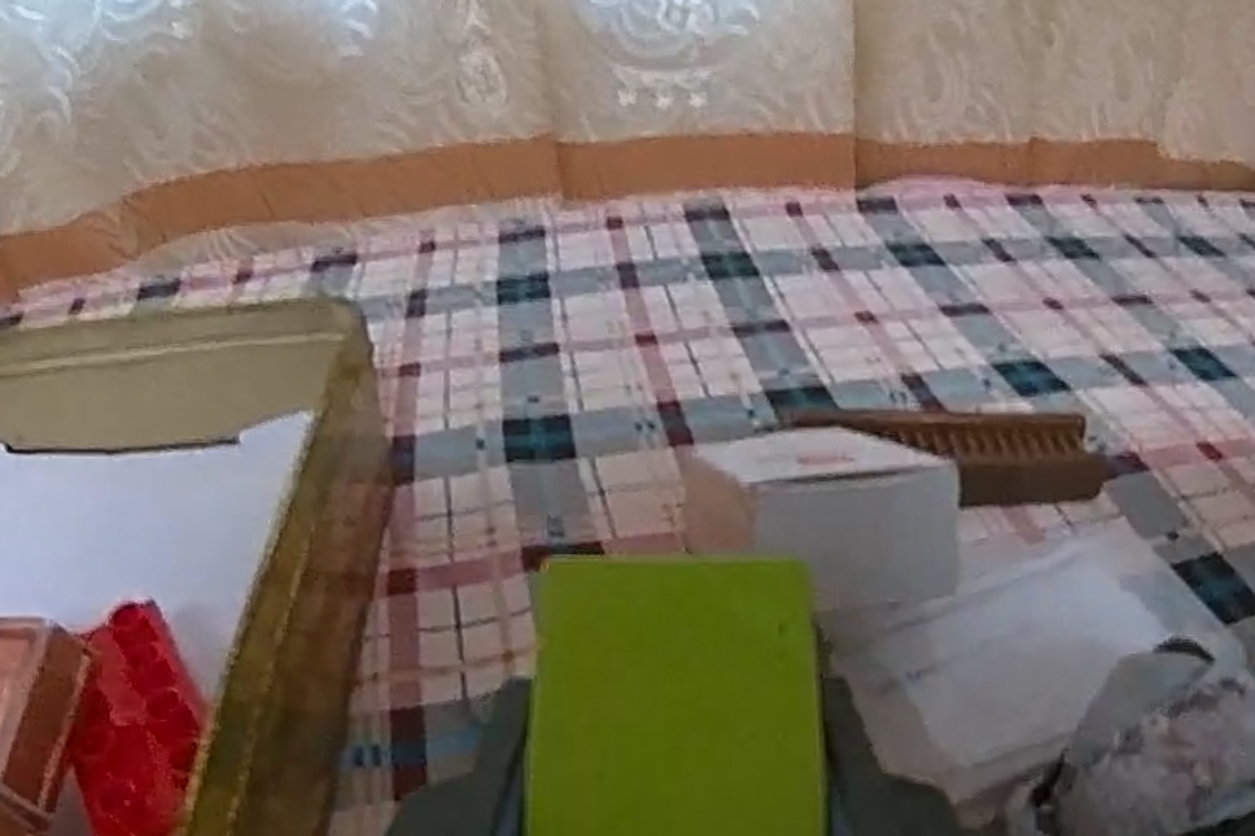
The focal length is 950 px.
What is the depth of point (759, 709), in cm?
9.7
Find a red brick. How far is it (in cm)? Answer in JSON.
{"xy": [144, 737], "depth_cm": 15.6}
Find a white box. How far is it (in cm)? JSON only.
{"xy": [853, 514], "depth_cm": 16.6}
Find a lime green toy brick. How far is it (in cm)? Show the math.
Position in the image: (677, 726)
Opposite edges: (526, 752), (825, 752)
Apparent size = 825 − 526 = 299 px
True size ≈ 3.1 cm
Distance = focal length × true size / apparent size = 950 × 3.1 / 299 = 9.8 cm
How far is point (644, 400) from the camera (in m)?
0.298
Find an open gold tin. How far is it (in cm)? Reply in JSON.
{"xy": [282, 584], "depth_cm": 16.1}
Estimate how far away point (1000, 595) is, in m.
0.194
